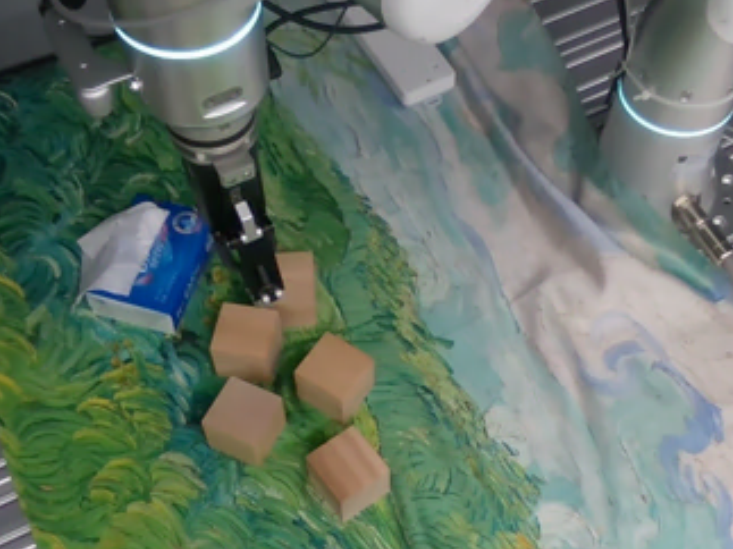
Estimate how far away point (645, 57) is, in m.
1.03
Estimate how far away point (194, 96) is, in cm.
71.5
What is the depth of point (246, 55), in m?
0.71
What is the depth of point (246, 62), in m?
0.71
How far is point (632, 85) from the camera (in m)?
1.07
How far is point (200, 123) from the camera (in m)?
0.74
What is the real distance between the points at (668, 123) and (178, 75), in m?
0.56
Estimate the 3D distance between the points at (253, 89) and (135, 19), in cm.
10.4
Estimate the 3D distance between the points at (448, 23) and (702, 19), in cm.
39.8
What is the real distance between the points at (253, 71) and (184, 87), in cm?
5.0
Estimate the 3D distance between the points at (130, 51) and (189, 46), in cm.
5.5
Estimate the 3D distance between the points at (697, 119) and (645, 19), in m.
0.12
